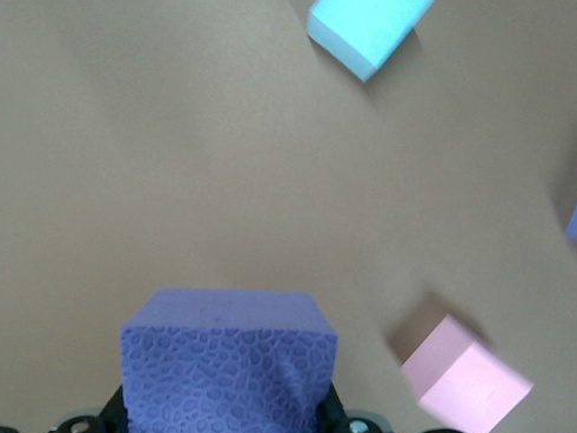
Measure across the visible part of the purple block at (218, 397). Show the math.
True span: about 5.7 cm
Edges: (123, 397), (323, 397)
Span in the image = 323 - 123 = 200 px
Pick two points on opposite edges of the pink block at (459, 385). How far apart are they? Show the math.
True span: about 6.6 cm
Edges: (434, 416), (488, 351)
Span in the image = sqrt((488 - 434)^2 + (416 - 351)^2) = 85 px
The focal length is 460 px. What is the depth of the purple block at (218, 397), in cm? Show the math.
Distance from the camera = focal length * true span / span in the image = 460 * 5.7 / 200 = 13.1 cm
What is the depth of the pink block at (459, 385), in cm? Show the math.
Distance from the camera = focal length * true span / span in the image = 460 * 6.6 / 85 = 35.7 cm
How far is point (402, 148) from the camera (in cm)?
38.2
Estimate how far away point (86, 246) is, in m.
0.414
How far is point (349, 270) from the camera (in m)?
0.402
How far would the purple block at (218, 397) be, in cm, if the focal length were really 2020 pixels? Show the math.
Distance from the camera = focal length * true span / span in the image = 2020 * 5.7 / 200 = 57.6 cm
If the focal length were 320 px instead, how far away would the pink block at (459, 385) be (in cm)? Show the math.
Distance from the camera = focal length * true span / span in the image = 320 * 6.6 / 85 = 24.8 cm
